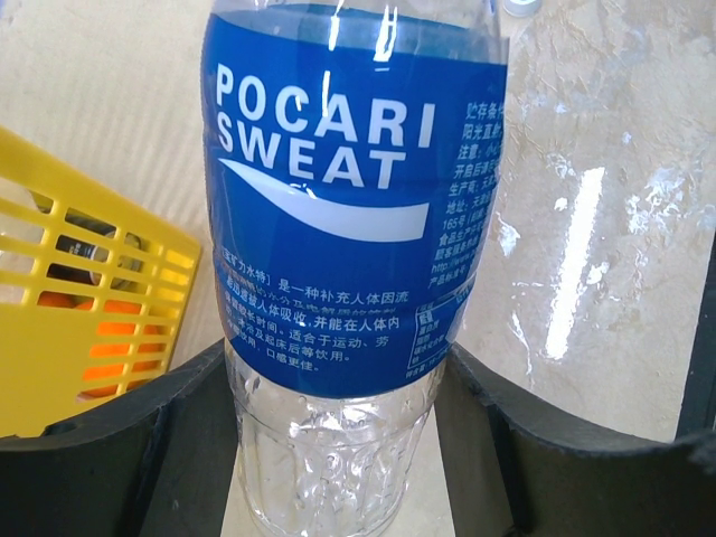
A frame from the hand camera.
Looking through the camera, point (140, 223) is about 11.2 inches away.
The z-distance from the camera to point (394, 199) is 2.8 inches.
Depth-wise, of point (526, 369) and point (422, 165), the nearer is point (422, 165).
Point (327, 329) is at a depth of 3.4 inches.
From the viewpoint of this photo, point (199, 415) is 3.9 inches away.
A straight line from point (199, 415) to point (387, 410) would be 1.7 inches long.
A straight line from point (526, 369) to point (140, 223) would be 11.5 inches long.
In this image, the depth of point (387, 410) is roughly 4.3 inches.
